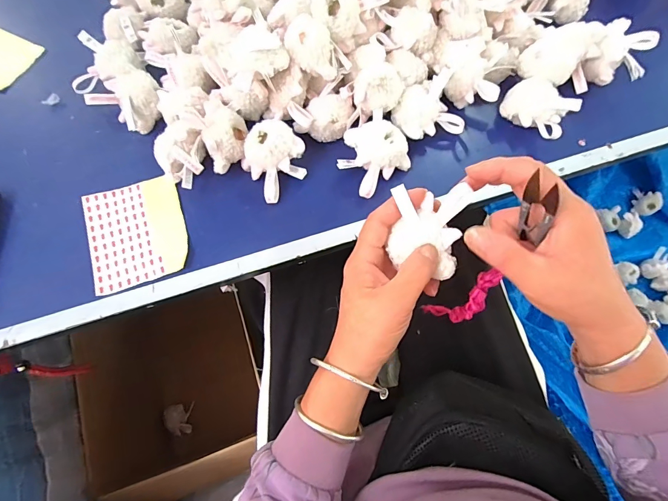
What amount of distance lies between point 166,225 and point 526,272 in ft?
1.142

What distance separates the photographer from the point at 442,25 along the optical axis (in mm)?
437

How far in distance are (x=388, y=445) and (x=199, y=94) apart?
42.1 cm

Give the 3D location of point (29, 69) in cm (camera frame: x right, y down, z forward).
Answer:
(-39.5, -23.4, 47.3)

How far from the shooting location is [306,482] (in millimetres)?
278

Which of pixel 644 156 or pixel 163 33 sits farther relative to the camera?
pixel 644 156

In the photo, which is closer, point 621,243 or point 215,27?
point 215,27

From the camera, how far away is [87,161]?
42.8 cm

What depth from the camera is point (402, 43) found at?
420 mm

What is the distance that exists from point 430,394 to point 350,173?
24.6cm

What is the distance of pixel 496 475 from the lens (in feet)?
1.010

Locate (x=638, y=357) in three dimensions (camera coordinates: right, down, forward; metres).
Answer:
(0.222, 0.078, 0.264)

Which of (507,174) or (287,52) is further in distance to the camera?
(287,52)

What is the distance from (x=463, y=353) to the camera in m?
0.445

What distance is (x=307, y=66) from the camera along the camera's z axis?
0.386 meters

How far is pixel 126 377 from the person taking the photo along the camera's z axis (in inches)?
27.53

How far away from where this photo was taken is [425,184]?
0.420m

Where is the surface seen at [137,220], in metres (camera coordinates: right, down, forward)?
(-0.217, -0.033, 0.397)

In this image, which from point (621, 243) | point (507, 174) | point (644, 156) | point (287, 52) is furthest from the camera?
point (644, 156)

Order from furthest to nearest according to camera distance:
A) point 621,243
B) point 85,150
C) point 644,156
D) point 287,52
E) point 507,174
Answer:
point 644,156 > point 621,243 > point 85,150 > point 287,52 > point 507,174

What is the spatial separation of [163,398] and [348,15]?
0.799 metres

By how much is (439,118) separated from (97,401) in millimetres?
688

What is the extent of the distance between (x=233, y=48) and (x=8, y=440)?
53.5 cm
